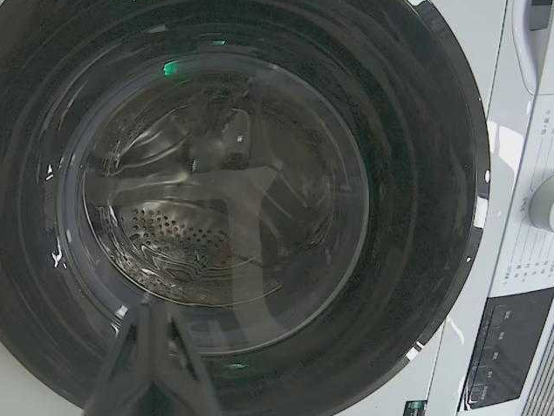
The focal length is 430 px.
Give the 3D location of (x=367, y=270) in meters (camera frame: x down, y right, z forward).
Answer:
(0.055, 0.076, 0.394)

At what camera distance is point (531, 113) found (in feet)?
1.241

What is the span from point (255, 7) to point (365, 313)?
0.267 metres

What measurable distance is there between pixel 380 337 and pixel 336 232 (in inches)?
4.01

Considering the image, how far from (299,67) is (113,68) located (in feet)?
0.470

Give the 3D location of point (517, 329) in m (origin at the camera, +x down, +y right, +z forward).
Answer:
(0.120, 0.229, 0.465)

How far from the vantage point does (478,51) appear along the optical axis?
1.151 ft

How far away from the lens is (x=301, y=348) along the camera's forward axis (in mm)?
408

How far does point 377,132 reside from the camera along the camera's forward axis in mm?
352

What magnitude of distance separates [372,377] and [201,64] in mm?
312

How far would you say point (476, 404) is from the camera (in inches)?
19.55

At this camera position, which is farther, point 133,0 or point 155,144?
point 155,144

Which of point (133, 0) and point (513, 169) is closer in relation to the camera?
point (133, 0)

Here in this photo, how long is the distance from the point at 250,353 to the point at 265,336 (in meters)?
0.022

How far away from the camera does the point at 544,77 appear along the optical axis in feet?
1.213

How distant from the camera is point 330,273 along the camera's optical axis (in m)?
0.404

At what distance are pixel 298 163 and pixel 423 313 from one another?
16.3 centimetres

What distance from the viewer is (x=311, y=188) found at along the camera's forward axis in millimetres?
391

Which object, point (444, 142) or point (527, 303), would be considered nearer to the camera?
point (444, 142)

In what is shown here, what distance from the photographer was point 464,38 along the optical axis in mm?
345

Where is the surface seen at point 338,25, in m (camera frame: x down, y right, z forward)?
(-0.124, 0.040, 0.315)
